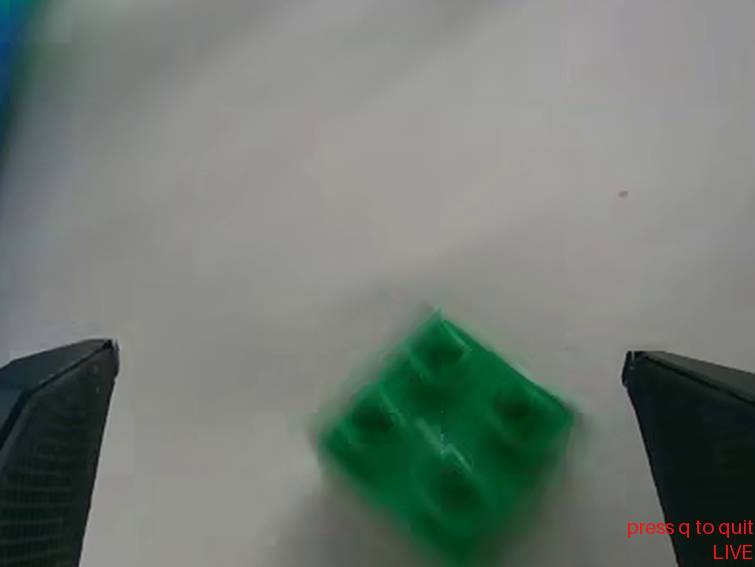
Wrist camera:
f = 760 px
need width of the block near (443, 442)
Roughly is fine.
0.03 metres

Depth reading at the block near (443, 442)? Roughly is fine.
0.12 metres

